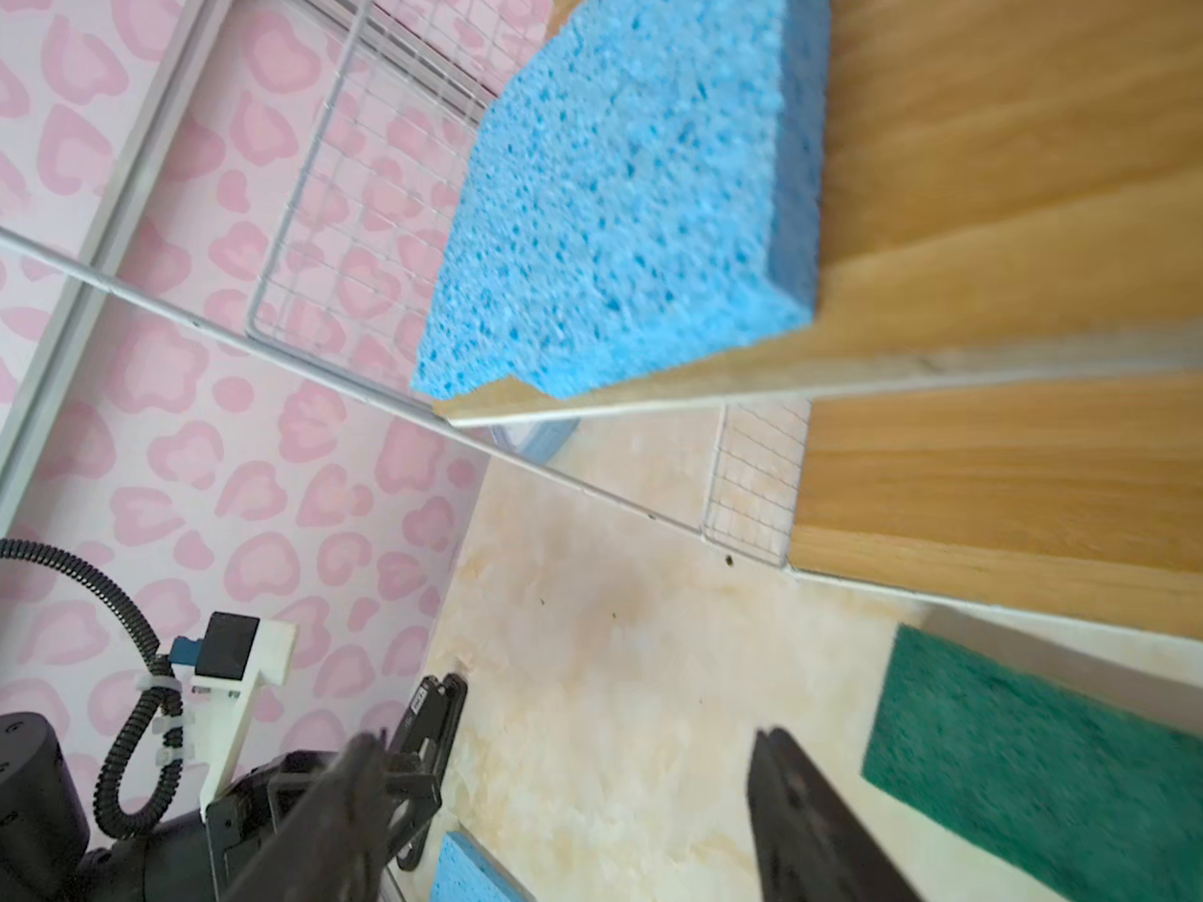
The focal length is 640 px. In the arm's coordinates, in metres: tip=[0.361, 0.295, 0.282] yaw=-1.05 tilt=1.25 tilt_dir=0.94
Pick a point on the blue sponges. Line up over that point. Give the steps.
Blue sponges: pixel (634, 152)
Where the gripper would land: (1119, 822)
Gap right in the image ≈ 0.017 m (measured in the arm's xy plane; from this camera angle, the point appears left of the landing spot)
Gap up in the image ≈ 0.122 m
Image right, in the arm's axes = (cos(yaw), sin(yaw)) = (cos(-1.05), sin(-1.05)) = (0.498, -0.867)
Image up, in the arm's axes = (-sin(yaw), cos(yaw)) = (0.867, 0.498)
Move = gap right × image right + gap up × image up = 0.017 × (0.498, -0.867) + 0.122 × (0.867, 0.498) = (0.114, 0.046) m
Target = tip + move = (0.361, 0.295) + (0.114, 0.046) = (0.475, 0.341) m
Length of the move = √(0.114² + 0.046²) = 0.123 m
Already lined up (within 0.02 m)? 0.123 ≥ 0.02, so no
